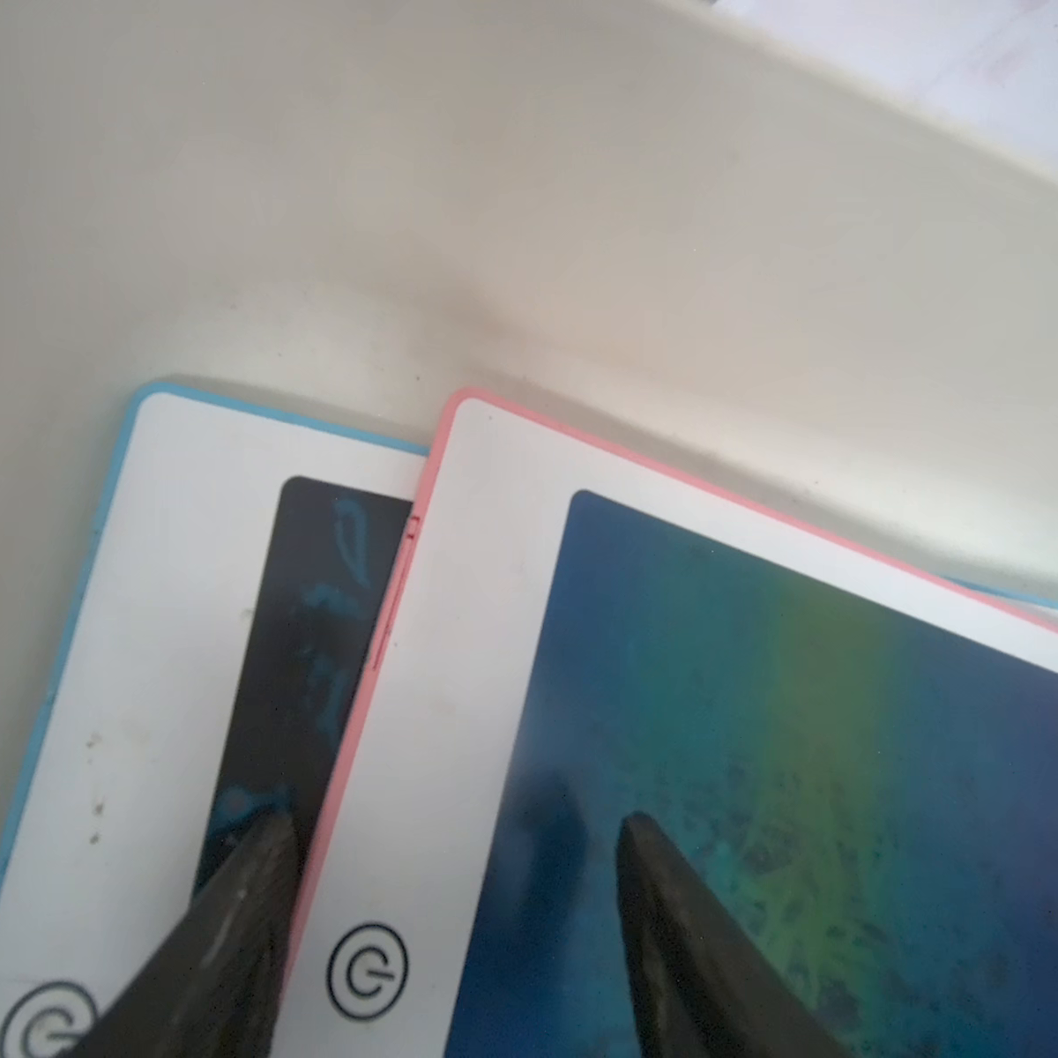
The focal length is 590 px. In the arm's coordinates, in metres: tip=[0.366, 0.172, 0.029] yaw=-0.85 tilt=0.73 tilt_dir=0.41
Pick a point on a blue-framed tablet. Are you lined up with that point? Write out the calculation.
Blue-framed tablet: at (175, 595)
Where the gripper would land if lowered straight down: (454, 841)
Offset right in the picture ≈ -0.046 m
Offset up in the picture ≈ 0.038 m
Picture right, in the arm's axes = (cos(yaw), sin(yaw)) = (cos(-0.85), sin(-0.85)) = (0.660, -0.751)
Picture up, in the arm's axes = (-sin(yaw), cos(yaw)) = (0.751, 0.660)
Move = offset right × picture right + offset up × picture up = -0.046 × (0.660, -0.751) + 0.038 × (0.751, 0.660) = (-0.002, 0.060) m
Goal = tip + move = (0.366, 0.172) + (-0.002, 0.060) = (0.364, 0.232) m
Distance to move = √((-0.002)² + 0.060²) = 0.060 m
Lined up (within 0.02 m)? 0.060 ≥ 0.02, so no
